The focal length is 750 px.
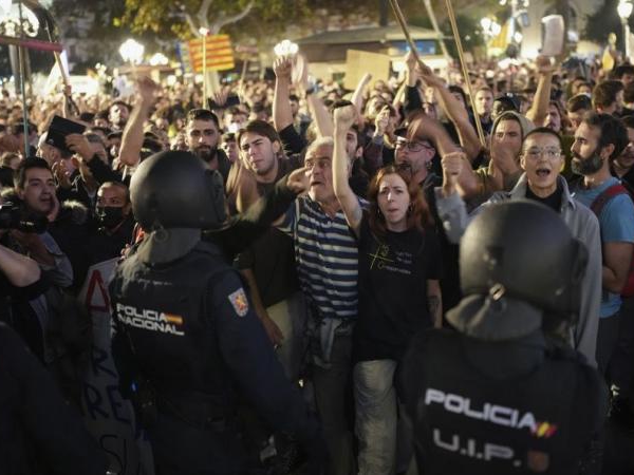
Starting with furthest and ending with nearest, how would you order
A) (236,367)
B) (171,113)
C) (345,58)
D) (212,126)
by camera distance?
(345,58) → (171,113) → (212,126) → (236,367)

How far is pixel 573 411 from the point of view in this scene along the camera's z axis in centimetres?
216

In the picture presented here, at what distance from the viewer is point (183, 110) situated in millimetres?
17225

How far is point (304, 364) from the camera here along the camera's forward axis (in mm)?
4481

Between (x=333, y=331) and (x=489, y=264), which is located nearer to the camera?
(x=489, y=264)

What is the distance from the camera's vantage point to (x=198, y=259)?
9.40 feet

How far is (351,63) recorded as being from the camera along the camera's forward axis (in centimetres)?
1372

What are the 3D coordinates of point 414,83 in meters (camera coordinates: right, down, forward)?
(1.06, -1.67, 8.09)

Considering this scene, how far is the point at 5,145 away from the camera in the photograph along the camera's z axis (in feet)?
18.1

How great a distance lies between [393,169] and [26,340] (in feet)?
7.07

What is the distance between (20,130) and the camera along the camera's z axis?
33.6 feet

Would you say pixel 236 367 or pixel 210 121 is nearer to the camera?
pixel 236 367

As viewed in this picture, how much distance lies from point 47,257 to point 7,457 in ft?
6.44

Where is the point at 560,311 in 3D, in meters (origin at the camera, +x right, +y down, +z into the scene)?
(0.73, 0.22, 2.25)

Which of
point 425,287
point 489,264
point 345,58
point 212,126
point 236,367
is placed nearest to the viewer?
point 489,264

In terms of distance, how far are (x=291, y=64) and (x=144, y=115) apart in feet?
4.39

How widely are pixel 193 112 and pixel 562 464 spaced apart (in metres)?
5.00

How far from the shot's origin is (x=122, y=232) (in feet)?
16.0

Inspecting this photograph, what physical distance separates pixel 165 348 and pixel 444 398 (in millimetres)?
1161

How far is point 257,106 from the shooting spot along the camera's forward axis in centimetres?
1149

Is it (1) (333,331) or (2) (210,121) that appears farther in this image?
(2) (210,121)

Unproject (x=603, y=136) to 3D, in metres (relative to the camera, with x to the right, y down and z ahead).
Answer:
(1.74, -0.61, 4.53)

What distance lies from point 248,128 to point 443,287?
163 centimetres
